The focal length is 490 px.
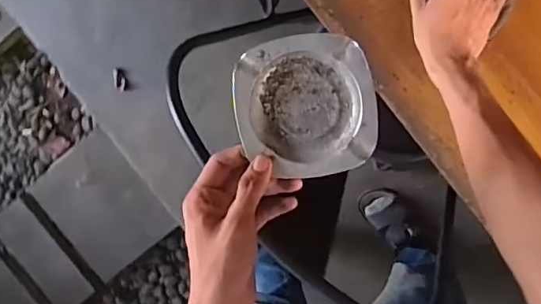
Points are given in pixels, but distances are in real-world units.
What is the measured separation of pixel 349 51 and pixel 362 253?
3.372 feet

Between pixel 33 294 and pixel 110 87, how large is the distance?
0.80m

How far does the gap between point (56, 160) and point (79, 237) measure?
0.27 meters

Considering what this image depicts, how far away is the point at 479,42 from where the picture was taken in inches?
20.36

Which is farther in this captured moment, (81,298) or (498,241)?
(81,298)

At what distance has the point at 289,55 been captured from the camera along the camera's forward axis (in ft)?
1.29

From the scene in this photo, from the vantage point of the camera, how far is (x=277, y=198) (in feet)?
1.39

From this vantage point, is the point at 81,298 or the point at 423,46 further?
the point at 81,298

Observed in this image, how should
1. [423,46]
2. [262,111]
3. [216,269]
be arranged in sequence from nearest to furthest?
[216,269], [262,111], [423,46]

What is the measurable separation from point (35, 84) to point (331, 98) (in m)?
1.51

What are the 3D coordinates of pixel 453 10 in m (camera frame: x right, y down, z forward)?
(0.196, -0.151, 0.506)

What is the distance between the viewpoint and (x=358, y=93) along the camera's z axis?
0.38 metres

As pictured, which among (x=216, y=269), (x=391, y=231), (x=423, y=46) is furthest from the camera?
(x=391, y=231)

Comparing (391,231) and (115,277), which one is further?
(115,277)

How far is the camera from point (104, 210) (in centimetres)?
163.1

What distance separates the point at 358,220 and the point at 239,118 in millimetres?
972

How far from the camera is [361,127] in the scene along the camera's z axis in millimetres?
384

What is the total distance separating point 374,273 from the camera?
1310mm

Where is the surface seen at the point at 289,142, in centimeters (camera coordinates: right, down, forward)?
(1.7, -0.9, 41.1)

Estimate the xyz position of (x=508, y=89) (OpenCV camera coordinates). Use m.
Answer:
(0.275, -0.072, 0.551)

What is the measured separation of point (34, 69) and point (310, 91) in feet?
4.90

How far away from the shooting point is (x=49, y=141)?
165.8 cm

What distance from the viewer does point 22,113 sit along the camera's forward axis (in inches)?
66.04
